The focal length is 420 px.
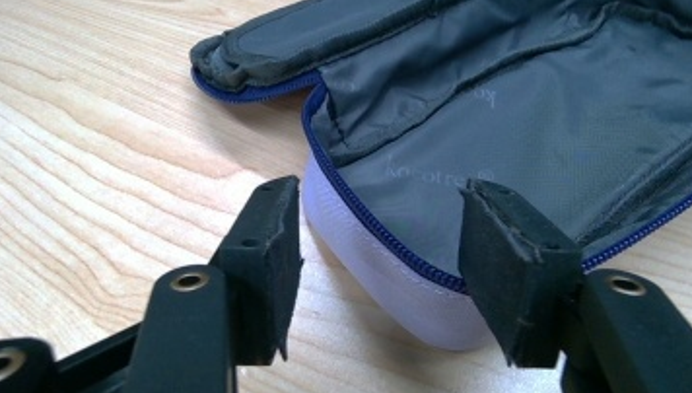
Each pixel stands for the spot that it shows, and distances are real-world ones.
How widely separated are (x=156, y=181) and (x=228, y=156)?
3.3 cm

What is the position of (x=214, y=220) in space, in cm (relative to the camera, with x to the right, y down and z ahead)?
(-5.4, 1.0, 17.3)

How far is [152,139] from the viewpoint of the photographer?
0.201m

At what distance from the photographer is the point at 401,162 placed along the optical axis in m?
0.183

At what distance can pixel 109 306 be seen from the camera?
15.2 cm

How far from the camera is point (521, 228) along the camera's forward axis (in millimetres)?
79

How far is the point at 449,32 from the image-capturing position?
20.0cm

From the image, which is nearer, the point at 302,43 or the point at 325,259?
the point at 325,259

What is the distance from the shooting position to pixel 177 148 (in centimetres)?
19.7

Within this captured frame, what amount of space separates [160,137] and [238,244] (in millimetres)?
150

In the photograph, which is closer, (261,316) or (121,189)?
(261,316)

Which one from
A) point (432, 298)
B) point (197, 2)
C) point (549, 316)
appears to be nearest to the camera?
point (549, 316)

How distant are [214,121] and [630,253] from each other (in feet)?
0.615

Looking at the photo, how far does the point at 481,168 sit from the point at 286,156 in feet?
0.281

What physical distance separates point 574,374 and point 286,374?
0.302 feet

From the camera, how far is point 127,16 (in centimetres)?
26.6

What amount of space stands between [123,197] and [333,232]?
0.098 meters

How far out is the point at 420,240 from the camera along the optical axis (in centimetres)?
16.1

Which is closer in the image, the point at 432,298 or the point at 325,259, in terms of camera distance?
the point at 432,298

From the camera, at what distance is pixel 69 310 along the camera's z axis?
0.152 metres

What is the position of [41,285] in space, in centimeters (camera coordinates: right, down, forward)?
(-11.5, 3.3, 15.8)

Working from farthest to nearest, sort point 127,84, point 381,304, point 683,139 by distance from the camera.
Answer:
point 127,84
point 683,139
point 381,304

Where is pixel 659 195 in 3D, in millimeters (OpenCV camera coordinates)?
(125, 0, 166)
